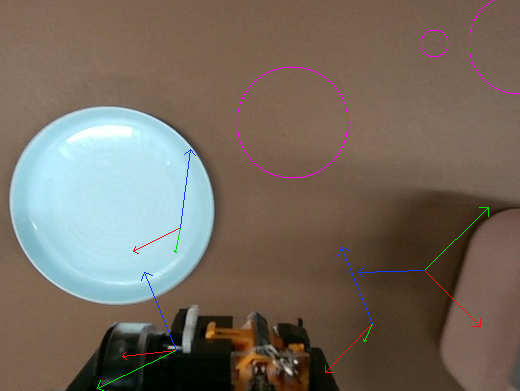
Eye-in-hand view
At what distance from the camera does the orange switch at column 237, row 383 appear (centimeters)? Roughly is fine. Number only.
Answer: 12
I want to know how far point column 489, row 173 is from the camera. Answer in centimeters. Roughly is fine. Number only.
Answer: 45
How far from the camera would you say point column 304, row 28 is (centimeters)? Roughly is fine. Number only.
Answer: 40
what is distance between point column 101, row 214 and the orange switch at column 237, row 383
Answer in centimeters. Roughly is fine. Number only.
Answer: 30
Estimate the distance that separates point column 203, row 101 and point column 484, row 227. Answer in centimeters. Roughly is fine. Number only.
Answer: 30
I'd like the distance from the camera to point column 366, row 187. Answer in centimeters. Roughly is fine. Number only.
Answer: 43
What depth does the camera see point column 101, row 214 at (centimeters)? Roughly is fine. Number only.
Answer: 39
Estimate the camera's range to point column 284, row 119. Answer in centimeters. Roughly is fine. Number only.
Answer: 41
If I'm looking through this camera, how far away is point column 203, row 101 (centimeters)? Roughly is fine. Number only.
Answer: 39
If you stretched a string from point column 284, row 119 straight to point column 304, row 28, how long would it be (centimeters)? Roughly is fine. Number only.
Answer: 8
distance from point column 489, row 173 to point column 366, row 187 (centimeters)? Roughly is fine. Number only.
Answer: 13
